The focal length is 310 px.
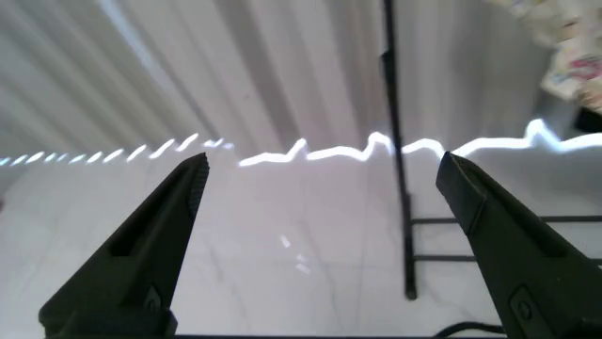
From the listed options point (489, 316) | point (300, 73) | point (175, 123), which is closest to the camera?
point (489, 316)

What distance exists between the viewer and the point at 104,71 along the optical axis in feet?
4.622

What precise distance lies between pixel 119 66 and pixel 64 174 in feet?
3.044

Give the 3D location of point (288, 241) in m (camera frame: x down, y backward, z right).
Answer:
(0.273, -1.199, -0.047)

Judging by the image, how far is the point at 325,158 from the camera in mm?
1411

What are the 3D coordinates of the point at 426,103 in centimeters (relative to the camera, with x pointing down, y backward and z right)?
(-26.6, -117.4, 48.7)

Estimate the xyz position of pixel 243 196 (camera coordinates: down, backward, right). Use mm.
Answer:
(112, -1402, -262)

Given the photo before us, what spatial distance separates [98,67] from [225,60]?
27.75 inches

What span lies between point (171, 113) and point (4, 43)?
0.734 meters

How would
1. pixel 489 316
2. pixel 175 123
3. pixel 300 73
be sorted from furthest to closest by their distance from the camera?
1. pixel 175 123
2. pixel 300 73
3. pixel 489 316

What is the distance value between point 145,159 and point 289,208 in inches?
38.83

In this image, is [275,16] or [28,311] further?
[28,311]

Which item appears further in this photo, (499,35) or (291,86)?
(291,86)

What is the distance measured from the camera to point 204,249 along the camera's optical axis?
1276 mm

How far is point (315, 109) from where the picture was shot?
130.4cm

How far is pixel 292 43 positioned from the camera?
3.554ft

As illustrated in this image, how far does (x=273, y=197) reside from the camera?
1.352 metres

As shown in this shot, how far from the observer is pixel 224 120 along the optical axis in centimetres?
141.2

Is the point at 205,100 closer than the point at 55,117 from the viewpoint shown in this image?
Yes

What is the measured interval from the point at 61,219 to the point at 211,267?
1010mm

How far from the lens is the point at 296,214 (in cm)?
126.8

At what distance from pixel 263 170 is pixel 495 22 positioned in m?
1.042

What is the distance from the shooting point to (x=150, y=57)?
1.315 metres
